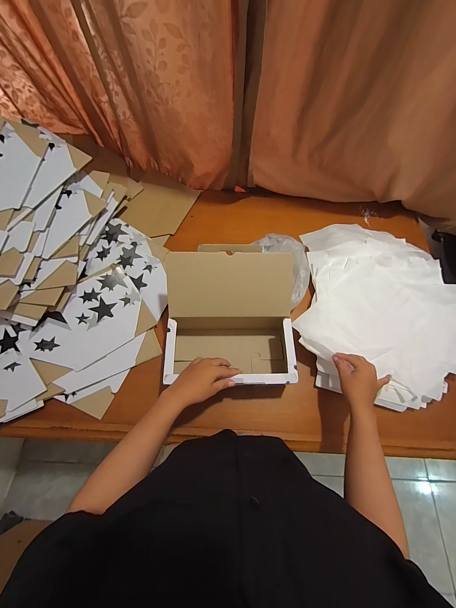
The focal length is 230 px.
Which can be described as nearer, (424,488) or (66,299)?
(66,299)

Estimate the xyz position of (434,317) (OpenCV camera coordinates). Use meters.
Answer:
(0.554, 0.035, 0.620)

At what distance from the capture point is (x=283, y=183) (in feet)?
2.57

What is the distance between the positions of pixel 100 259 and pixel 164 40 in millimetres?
495

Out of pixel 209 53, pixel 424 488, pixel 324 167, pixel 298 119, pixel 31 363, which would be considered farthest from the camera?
pixel 424 488

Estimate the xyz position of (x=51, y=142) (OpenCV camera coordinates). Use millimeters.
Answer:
(-476, -434, 635)

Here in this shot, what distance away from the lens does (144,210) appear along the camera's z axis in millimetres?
751

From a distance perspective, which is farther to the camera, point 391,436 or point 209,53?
point 391,436

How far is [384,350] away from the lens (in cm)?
58.0

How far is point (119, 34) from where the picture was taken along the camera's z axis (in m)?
0.46

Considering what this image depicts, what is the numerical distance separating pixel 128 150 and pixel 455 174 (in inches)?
39.20

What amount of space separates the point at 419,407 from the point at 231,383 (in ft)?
1.52

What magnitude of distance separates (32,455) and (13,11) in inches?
63.23

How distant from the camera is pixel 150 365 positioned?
591 mm

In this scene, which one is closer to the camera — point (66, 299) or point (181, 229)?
point (66, 299)

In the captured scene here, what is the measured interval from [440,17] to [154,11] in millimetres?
493

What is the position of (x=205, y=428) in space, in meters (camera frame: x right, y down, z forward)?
(-0.052, 0.284, 0.528)

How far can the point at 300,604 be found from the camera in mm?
271

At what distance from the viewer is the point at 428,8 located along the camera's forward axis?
386mm

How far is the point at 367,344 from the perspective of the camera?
58.1 centimetres

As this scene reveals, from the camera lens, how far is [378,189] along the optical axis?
0.72 m

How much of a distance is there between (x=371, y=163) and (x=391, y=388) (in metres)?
0.59

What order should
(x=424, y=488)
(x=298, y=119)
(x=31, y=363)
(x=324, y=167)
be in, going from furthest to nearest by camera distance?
(x=424, y=488) → (x=324, y=167) → (x=298, y=119) → (x=31, y=363)
